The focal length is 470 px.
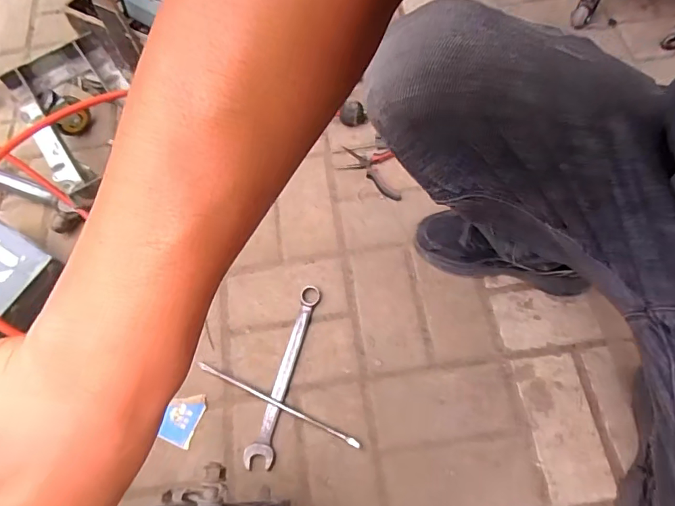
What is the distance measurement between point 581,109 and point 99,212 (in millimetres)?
340

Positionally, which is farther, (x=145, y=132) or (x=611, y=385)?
(x=611, y=385)

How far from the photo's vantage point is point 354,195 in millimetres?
788

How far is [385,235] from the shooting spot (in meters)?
0.760

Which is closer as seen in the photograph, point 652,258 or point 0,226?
point 652,258

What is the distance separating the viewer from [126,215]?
163mm

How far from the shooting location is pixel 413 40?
13.21 inches

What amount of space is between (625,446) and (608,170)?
0.436m

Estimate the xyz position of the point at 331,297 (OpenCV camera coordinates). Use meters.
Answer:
(-0.009, 0.068, 0.719)

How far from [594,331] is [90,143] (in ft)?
2.957

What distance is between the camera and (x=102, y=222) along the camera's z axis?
16.4 cm

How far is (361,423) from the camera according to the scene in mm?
638

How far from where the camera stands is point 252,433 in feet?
2.112

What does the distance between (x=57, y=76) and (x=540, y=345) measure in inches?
35.07

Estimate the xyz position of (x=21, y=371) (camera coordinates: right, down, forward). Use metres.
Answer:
(-0.115, 0.043, 0.170)

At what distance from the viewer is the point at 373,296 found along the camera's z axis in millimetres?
717

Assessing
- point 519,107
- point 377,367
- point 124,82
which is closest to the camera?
point 519,107

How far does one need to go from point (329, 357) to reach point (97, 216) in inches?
21.84

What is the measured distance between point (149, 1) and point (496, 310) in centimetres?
77.7

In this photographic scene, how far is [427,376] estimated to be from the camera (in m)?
0.664

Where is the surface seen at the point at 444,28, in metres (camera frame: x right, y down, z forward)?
(0.075, -0.158, 0.328)

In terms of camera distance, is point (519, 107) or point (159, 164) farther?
point (519, 107)

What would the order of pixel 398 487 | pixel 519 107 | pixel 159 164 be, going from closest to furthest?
pixel 159 164 → pixel 519 107 → pixel 398 487
